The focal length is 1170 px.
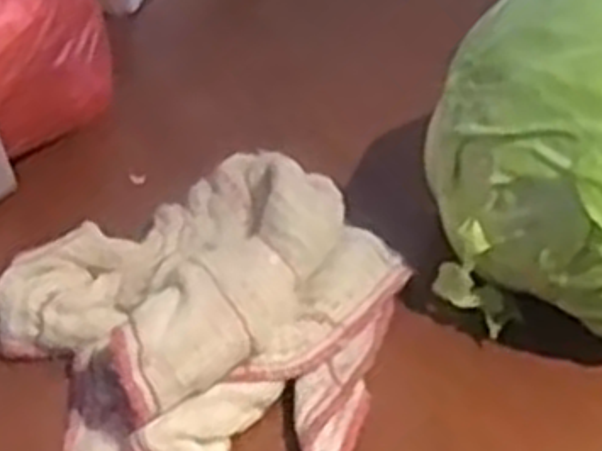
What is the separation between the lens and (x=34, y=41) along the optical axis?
493mm

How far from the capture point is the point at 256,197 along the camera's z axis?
49.9cm

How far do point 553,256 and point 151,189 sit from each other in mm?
194

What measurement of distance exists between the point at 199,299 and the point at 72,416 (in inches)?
2.63

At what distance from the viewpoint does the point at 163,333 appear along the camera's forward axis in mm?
419

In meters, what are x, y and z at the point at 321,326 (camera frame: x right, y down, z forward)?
(0.007, 0.039, 0.458)

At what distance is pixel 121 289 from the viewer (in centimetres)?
46.5

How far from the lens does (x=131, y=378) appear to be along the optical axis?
41.0 centimetres

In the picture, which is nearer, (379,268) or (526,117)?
(526,117)

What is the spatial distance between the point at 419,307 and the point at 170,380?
11.9 centimetres

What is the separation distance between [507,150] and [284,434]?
13.2cm

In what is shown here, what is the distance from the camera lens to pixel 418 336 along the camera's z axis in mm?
480

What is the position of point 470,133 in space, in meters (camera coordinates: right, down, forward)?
(0.062, -0.035, 0.447)

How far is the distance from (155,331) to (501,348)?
0.473 feet

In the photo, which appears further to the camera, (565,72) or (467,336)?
(467,336)

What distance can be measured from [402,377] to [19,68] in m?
0.205

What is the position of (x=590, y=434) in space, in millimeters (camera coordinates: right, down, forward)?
(106, 77, 449)

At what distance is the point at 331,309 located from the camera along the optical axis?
0.462 meters

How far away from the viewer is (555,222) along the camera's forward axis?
43.3cm

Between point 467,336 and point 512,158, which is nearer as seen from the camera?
point 512,158

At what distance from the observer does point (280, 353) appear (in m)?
0.443
